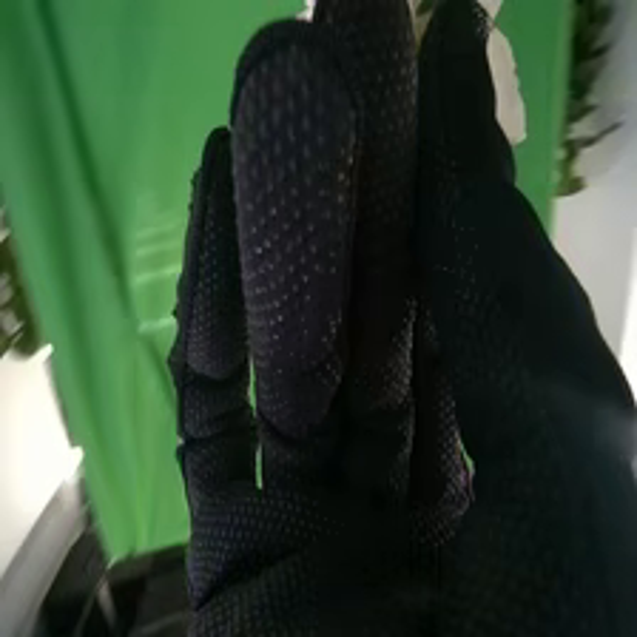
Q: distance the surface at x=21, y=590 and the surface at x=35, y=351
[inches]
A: about 42 inches
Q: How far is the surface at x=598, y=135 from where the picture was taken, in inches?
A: about 90 inches
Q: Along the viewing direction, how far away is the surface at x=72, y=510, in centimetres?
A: about 305 centimetres
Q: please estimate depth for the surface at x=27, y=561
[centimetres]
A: about 255 centimetres
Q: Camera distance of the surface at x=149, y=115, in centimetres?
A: about 104 centimetres
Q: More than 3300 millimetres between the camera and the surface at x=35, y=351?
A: no
